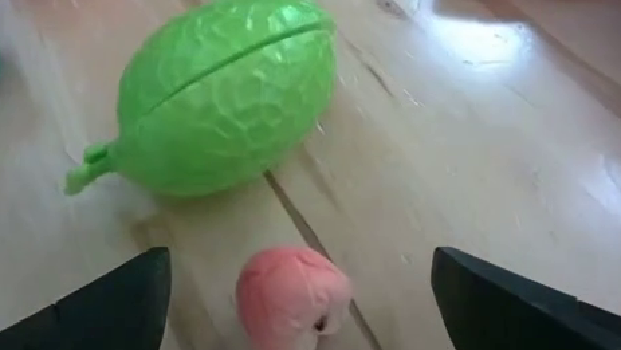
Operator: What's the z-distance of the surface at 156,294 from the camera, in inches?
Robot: Around 3.5 in
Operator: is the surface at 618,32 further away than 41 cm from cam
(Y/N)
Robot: N
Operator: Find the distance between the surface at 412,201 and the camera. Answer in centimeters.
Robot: Around 13.8 cm
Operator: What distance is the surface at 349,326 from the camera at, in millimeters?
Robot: Around 116 mm
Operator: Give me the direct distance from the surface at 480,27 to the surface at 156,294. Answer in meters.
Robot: Around 0.162 m
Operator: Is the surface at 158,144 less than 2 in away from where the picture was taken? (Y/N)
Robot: N
